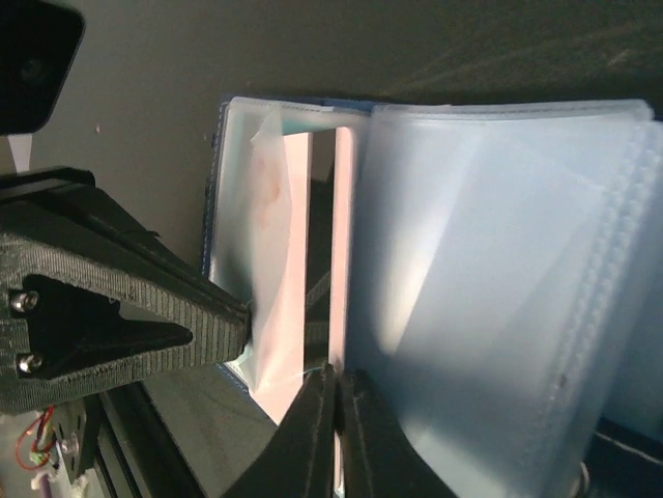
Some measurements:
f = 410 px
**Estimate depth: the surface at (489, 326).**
8.4 centimetres

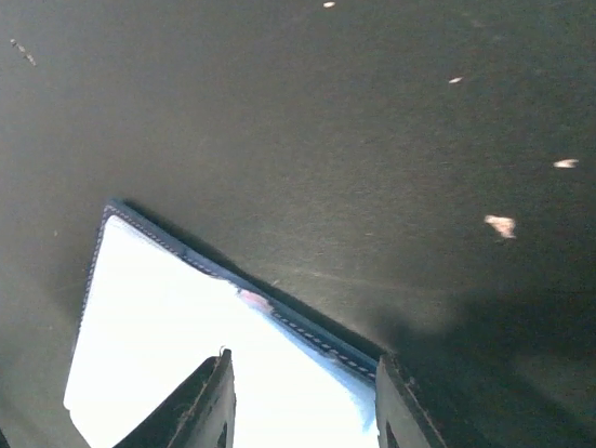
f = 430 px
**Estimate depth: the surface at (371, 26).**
11.8 centimetres

